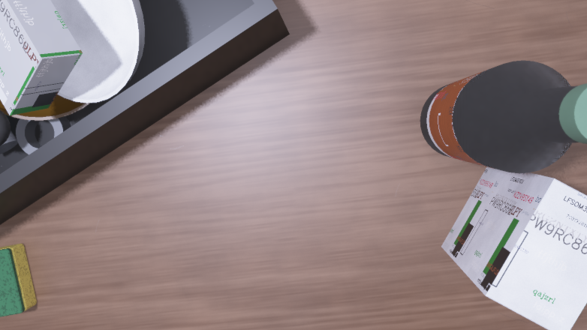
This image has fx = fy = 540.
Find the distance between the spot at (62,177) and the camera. 21.7 inches
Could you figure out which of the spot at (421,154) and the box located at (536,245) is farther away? the spot at (421,154)
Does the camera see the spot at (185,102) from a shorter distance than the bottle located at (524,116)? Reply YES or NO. NO
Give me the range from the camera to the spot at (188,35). 21.9 inches
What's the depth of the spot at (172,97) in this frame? 19.9 inches
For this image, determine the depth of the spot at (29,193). 20.8 inches
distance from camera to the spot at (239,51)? 19.4 inches
